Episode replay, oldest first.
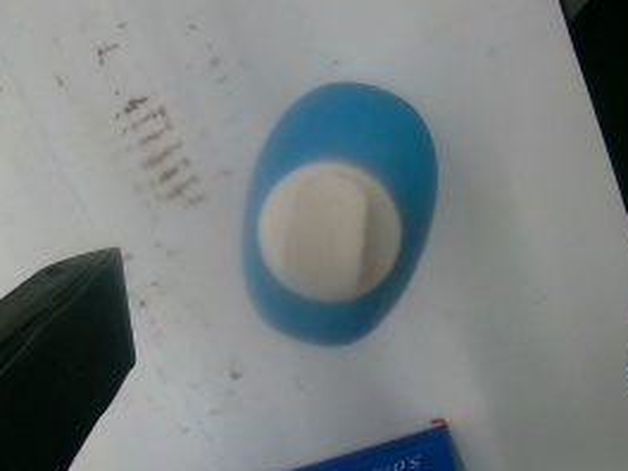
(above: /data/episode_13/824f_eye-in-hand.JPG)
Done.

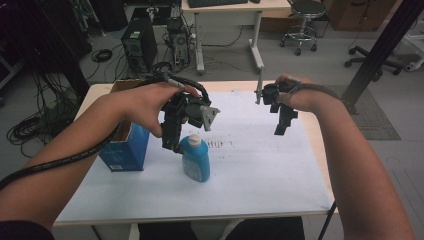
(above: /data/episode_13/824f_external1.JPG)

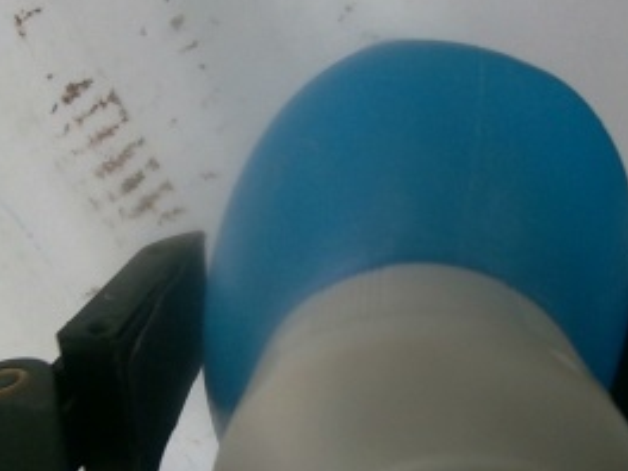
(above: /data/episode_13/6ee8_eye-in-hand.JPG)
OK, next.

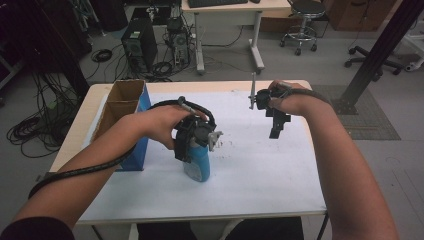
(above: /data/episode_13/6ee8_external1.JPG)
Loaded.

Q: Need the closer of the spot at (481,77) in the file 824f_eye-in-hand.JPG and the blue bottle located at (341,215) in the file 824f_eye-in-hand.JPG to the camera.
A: the blue bottle located at (341,215) in the file 824f_eye-in-hand.JPG
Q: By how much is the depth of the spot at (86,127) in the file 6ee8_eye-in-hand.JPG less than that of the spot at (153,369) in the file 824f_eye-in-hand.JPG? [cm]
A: 12.2 cm
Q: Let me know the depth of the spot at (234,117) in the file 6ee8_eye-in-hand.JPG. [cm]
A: 21.8 cm
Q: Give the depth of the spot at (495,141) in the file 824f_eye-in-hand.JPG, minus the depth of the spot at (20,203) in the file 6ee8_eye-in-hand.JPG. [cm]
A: 4.4 cm
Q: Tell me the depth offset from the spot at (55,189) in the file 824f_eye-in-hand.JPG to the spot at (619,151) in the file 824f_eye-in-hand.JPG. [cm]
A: 7.9 cm
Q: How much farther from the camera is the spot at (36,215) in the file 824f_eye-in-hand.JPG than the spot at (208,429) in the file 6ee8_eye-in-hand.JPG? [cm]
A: 5.9 cm
